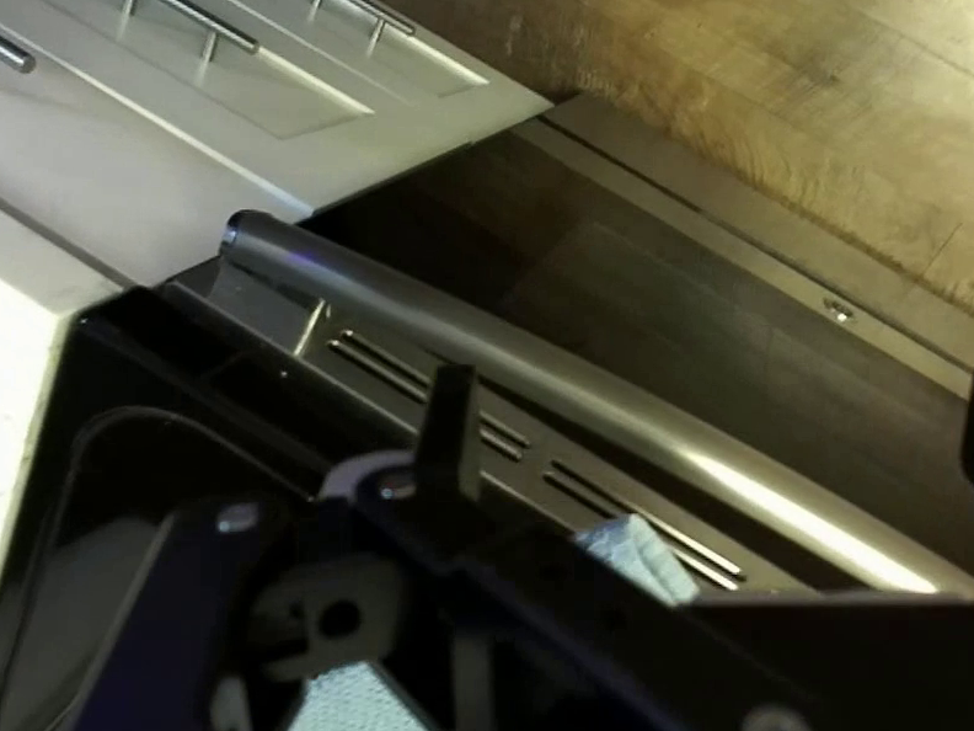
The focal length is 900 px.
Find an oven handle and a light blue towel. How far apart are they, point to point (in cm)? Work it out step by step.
Oven handle: pixel (273, 249), depth ≈ 42.9 cm
Light blue towel: pixel (354, 723), depth ≈ 38.4 cm
Offset across the image ≈ 21.1 cm
Depth offset = 42.9 − 38.4 = 4.5 cm
Straight-line distance = √(offset across the image² + depth offset²) = √(21.1² + 4.5²) = 21.6 cm
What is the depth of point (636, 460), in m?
0.474
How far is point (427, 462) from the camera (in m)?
0.126
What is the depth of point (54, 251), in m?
0.409
